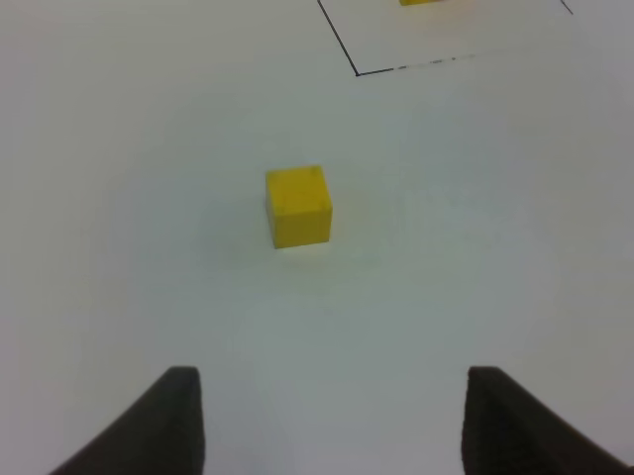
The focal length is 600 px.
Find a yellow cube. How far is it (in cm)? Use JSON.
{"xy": [298, 207], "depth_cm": 39.5}
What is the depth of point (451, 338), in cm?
38.6
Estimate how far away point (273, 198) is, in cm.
40.0
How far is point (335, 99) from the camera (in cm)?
51.8
